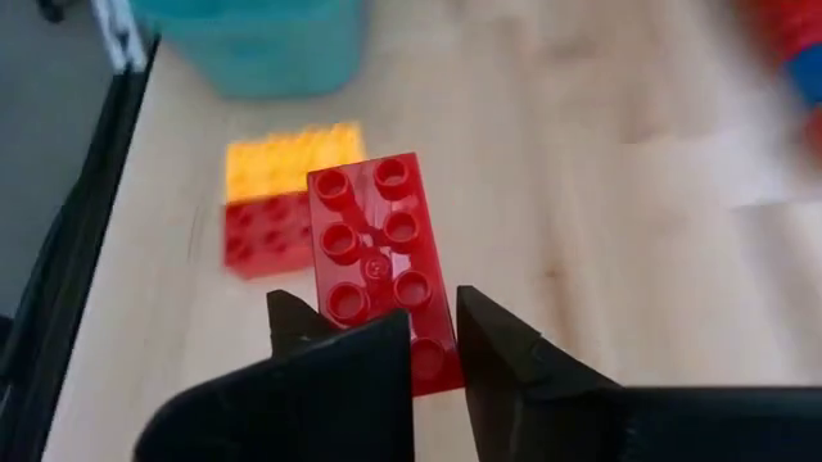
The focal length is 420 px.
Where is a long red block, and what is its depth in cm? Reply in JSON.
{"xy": [266, 249], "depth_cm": 18.0}
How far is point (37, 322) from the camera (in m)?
0.190
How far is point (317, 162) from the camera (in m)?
0.195
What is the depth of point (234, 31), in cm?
18.4
